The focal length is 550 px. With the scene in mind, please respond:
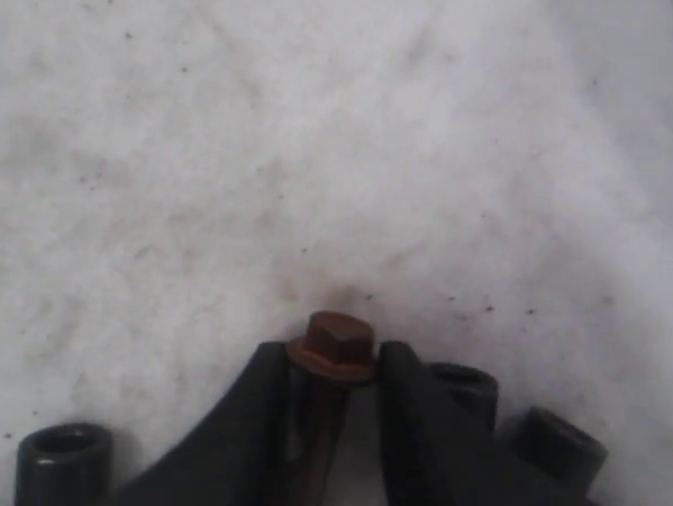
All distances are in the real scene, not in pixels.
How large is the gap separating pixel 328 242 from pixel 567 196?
0.06 m

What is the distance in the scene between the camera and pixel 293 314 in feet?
0.41

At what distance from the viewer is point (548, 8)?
4.81 inches

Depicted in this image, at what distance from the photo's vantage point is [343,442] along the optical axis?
12.9 centimetres

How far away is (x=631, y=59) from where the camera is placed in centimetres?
12.5

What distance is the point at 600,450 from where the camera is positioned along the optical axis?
12.2 centimetres

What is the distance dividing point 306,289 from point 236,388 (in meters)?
0.04

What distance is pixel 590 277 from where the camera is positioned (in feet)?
0.43

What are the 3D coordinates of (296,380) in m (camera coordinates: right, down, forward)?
(-0.009, 0.027, 0.118)

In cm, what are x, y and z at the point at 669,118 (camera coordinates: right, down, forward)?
(7.7, -3.1, 12.8)

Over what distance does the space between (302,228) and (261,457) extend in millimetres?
54

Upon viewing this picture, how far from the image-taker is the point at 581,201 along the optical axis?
0.422ft

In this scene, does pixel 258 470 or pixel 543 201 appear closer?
pixel 258 470

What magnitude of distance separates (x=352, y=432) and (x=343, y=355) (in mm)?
27

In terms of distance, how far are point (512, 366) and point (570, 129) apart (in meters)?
0.06

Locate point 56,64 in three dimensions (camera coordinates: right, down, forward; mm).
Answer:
(-59, -39, 114)

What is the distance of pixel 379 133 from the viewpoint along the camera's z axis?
12.2 centimetres

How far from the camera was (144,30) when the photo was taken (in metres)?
0.12

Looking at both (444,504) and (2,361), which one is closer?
(444,504)

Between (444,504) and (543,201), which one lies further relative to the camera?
(543,201)

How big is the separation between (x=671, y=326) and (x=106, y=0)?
0.486 feet
